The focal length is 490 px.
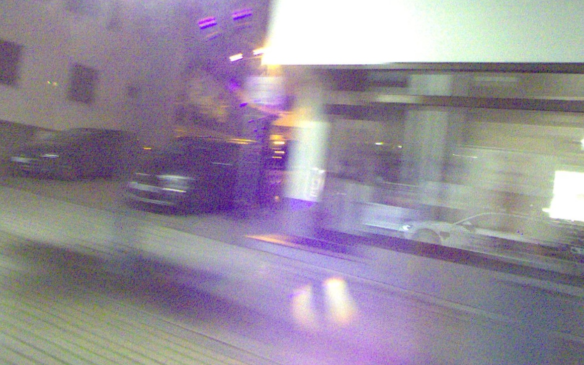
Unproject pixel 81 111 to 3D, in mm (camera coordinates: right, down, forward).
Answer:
(-7675, -2486, 17429)

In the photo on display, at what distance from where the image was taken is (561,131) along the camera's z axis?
383 inches

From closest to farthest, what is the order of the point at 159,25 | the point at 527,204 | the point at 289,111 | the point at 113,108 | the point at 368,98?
the point at 159,25 < the point at 527,204 < the point at 368,98 < the point at 113,108 < the point at 289,111

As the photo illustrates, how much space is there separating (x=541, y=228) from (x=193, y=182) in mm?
6078

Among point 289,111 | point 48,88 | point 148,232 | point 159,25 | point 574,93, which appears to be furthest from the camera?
point 289,111

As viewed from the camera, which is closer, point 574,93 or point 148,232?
point 574,93

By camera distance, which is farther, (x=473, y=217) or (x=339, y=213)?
(x=339, y=213)

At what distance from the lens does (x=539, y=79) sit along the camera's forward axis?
21.0ft

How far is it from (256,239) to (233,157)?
5.37 m

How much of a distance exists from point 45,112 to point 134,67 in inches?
174

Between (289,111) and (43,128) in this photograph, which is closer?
(43,128)

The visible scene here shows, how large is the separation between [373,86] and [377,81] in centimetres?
10

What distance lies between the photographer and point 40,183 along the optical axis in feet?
40.9

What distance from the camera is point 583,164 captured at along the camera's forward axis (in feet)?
36.4

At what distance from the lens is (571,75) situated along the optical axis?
609 cm

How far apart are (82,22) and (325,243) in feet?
44.0

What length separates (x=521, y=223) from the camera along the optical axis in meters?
6.30

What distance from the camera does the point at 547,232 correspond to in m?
6.18

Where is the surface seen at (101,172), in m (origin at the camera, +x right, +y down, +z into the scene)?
(-5.49, -0.28, 13.85)

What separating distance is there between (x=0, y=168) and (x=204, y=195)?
8.00m

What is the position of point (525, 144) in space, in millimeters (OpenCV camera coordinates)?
(5368, -843, 11612)

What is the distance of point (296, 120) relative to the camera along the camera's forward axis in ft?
115

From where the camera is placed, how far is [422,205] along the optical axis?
6602mm
